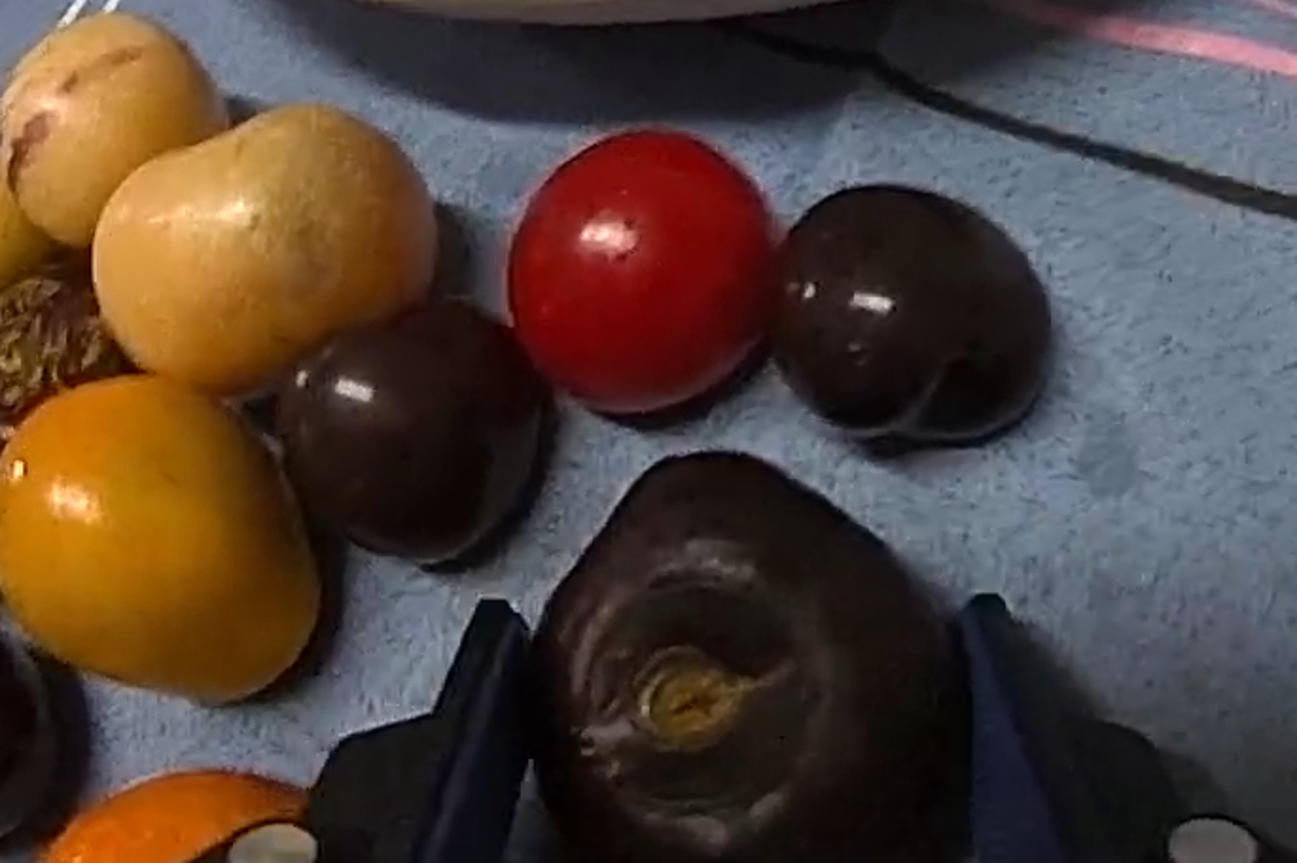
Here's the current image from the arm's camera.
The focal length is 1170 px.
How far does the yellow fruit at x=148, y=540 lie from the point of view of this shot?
11.3 cm
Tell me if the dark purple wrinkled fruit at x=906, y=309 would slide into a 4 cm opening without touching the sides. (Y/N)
Y
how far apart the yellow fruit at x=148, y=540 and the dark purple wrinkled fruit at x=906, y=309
8.5 cm
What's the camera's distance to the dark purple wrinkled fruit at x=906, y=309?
11.9 cm
